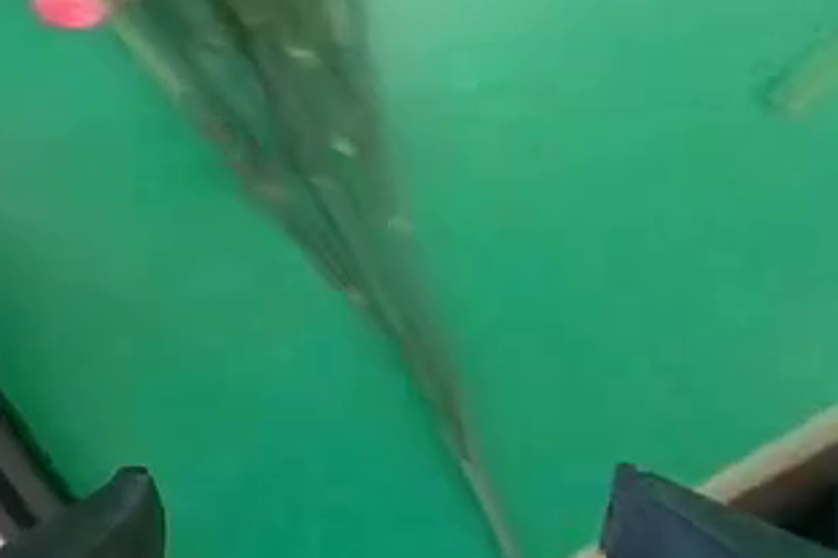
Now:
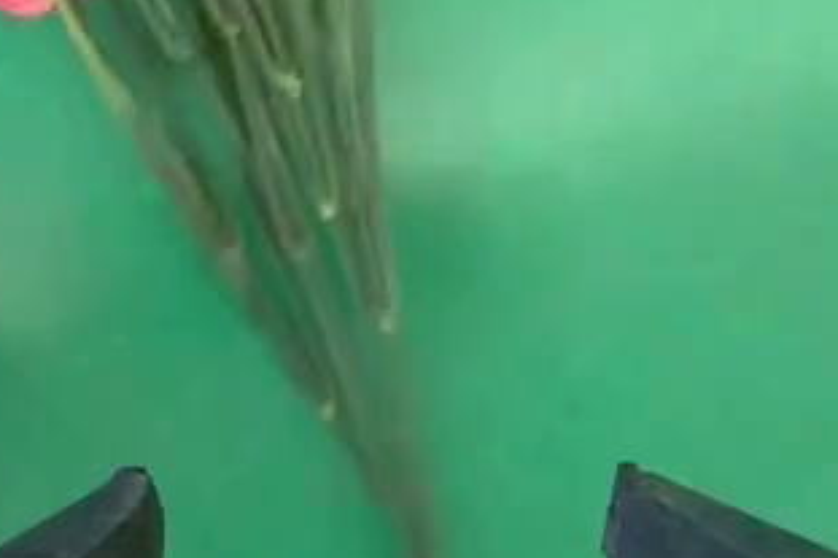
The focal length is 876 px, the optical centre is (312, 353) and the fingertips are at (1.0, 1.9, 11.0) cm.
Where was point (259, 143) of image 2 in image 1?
[282, 101]
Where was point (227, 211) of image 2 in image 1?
[263, 158]
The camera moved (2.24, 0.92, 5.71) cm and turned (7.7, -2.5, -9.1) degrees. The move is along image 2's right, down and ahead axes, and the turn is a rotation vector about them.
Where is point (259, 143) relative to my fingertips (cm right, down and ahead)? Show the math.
Match in image 1: (282, 101)
Lens distortion: small
Without the rotation = (282, 101) rotated by (-7.7, 2.5, 9.1) degrees = (350, 225)
Parallax in x = 350 - 259 = 91 px
Pixels from centre = 350 - 312 = 38 px
Depth = (focal length × move right - pixels from centre × move ahead) / parallax = (876 × 2.24 - 38 × 5.71) / 91 = (1962.24 - 216.98) / 91 = 1745.26 / 91 = 19.2 cm
Right of the camera = (x - centre x) × depth / focal length = (259 - 312) × 19.2 / 876 = -1.2 cm
Down from the camera = (y - centre y) × depth / focal length = (143 - 353) × 19.2 / 876 = -4.6 cm
From the fingertips = (right, down, depth) - fingertips = (-1.2, -4.6, 19.2) - (1.0, 1.9, 11.0) = (-2.2, -6.5, 8.2) cm
Would closing now pinch that exact spot? no
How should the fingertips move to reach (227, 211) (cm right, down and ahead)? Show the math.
Match in image 1: (263, 158)
Lens distortion: small
Without the rotation = (263, 158) rotated by (-7.7, 2.5, 9.1) degrees = (323, 276)
Parallax in x = 323 - 227 = 96 px
Pixels from centre = 323 - 312 = 11 px
Depth = (focal length × move right - pixels from centre × move ahead) / parallax = (876 × 2.24 - 11 × 5.71) / 96 = (1962.24 - 62.81) / 96 = 1899.43 / 96 = 19.8 cm
Right of the camera = (x - centre x) × depth / focal length = (227 - 312) × 19.8 / 876 = -1.9 cm
Down from the camera = (y - centre y) × depth / focal length = (211 - 353) × 19.8 / 876 = -3.2 cm
From the fingertips = (right, down, depth) - fingertips = (-1.9, -3.2, 19.8) - (1.0, 1.9, 11.0) = (-2.9, -5.1, 8.8) cm
Would closing now pinch that exact spot? no
